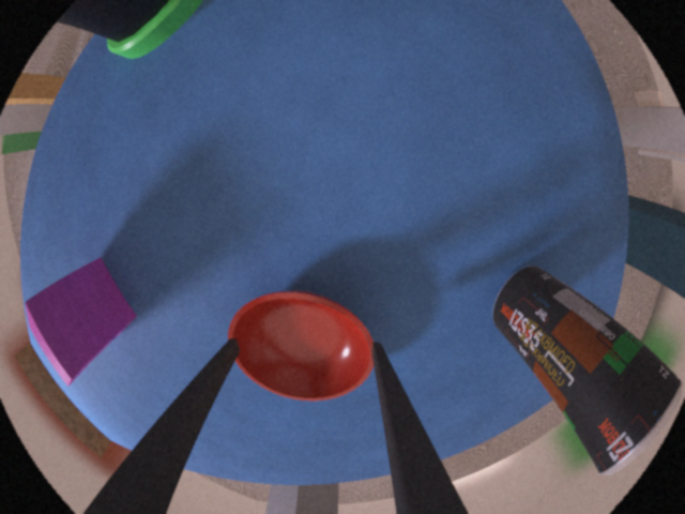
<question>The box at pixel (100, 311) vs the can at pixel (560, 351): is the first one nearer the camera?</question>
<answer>No.</answer>
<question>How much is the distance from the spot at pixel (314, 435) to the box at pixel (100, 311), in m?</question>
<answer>Roughly 0.229 m.</answer>
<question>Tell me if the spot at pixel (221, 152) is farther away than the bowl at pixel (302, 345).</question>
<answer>No.</answer>
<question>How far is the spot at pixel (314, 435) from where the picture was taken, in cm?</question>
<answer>Roughly 18.6 cm.</answer>
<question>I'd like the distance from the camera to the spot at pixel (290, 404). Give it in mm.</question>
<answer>Roughly 165 mm.</answer>
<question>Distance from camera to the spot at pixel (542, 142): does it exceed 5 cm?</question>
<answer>Yes.</answer>
